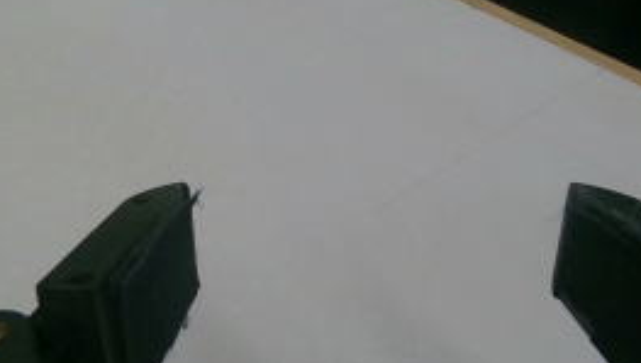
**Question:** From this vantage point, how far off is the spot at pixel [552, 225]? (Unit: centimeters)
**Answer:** about 23.6cm

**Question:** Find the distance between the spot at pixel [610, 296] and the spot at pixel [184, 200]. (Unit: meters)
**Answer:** about 0.073m

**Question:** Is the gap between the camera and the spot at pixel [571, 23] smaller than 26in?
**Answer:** no

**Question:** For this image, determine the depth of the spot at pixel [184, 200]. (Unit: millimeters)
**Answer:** about 92mm

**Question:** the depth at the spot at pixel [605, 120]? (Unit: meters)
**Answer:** about 0.330m

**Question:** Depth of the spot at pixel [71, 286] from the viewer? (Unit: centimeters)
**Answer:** about 6.5cm

